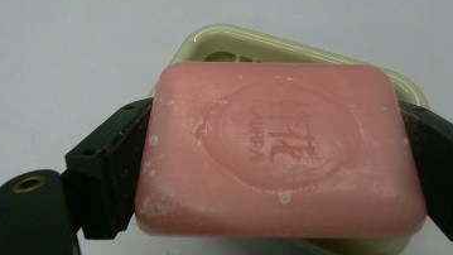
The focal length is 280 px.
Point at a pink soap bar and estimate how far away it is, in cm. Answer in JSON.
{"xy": [278, 158], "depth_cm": 7.1}
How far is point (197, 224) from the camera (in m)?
0.07
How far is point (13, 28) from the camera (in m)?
0.20
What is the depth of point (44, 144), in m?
0.16
